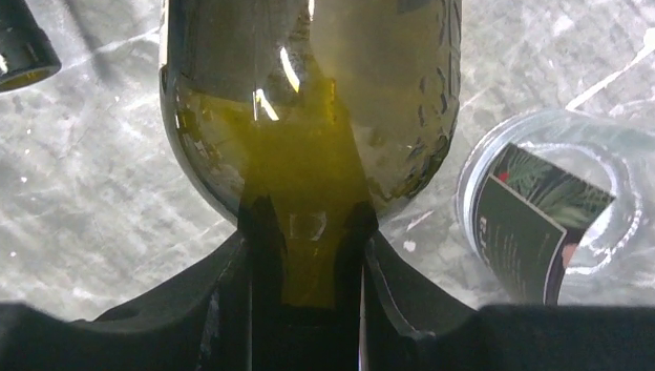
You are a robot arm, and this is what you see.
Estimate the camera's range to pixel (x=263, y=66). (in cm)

8.6 centimeters

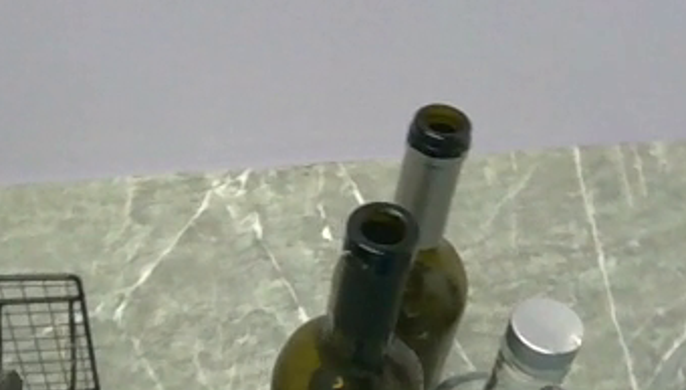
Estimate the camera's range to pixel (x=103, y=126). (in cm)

74.0 centimeters

